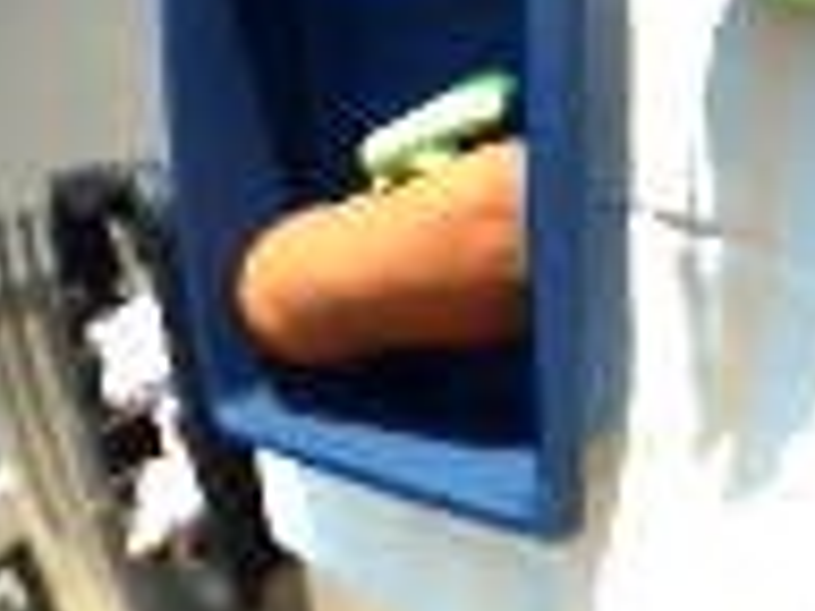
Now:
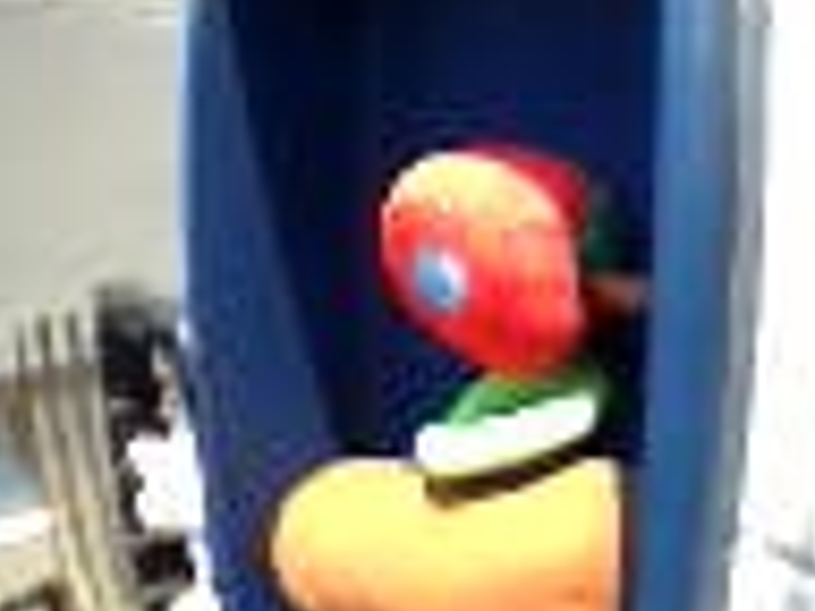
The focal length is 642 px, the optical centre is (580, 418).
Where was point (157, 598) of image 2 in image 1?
[126, 483]
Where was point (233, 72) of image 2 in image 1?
out of view
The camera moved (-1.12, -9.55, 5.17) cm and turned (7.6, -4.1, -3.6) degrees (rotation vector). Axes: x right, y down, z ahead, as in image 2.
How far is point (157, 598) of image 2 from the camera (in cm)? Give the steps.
Match in image 1: (126, 483)
Lens distortion: too large to triangulate
Estimated depth ≈ 81.1 cm
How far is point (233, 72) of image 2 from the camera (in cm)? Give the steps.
Match in image 1: out of view, so can't triangulate
Estimated depth ≈ 23.9 cm
